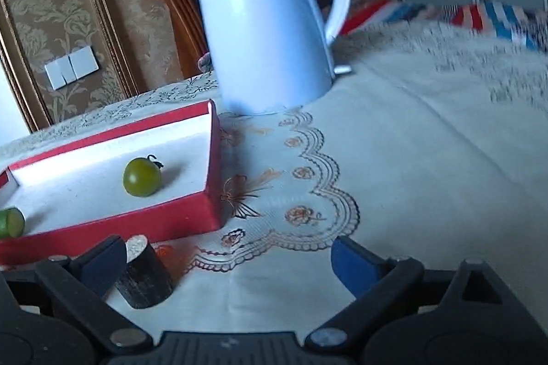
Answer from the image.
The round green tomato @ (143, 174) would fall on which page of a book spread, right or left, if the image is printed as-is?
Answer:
left
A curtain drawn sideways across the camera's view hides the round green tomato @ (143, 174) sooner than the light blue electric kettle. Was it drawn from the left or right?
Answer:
left
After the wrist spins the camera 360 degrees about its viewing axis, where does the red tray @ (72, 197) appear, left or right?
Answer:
left
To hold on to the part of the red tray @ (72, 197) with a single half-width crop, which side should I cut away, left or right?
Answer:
right
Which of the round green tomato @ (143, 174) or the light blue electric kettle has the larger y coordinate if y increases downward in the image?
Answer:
the round green tomato
